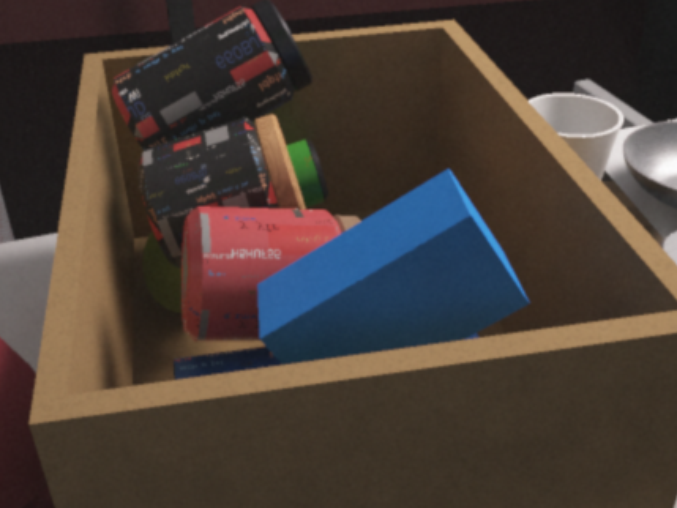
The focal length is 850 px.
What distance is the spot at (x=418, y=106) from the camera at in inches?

28.4

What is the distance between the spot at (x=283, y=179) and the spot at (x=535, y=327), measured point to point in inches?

7.7

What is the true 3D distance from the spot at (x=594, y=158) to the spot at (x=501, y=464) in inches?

15.7

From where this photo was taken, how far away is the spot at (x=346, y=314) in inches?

15.5

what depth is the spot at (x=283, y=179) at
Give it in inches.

20.9

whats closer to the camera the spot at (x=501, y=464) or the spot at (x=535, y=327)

spot at (x=501, y=464)

